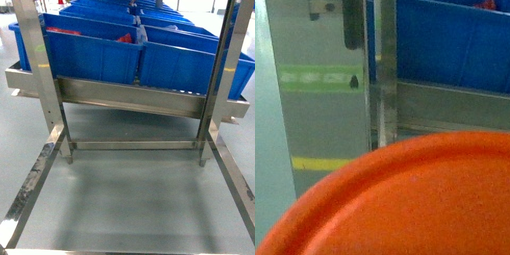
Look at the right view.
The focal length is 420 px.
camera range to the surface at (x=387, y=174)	10 centimetres
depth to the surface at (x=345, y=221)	9 centimetres
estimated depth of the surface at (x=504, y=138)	10 centimetres
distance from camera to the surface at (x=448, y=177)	10 centimetres
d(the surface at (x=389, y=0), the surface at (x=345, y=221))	63 centimetres
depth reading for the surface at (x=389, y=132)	74 centimetres
